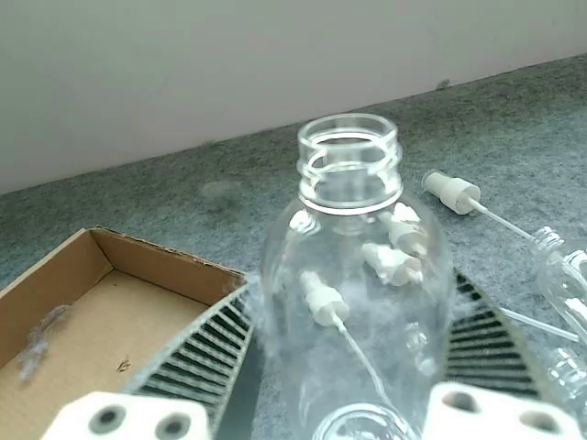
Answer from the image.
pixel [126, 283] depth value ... 30.2 centimetres.
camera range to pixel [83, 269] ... 29.9 centimetres.
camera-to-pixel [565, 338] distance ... 21.4 centimetres.
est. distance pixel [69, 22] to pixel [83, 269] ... 22.8 centimetres.
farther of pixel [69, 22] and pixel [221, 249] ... Pixel [69, 22].
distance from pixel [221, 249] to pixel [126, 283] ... 7.2 centimetres.
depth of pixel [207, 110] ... 43.7 centimetres.
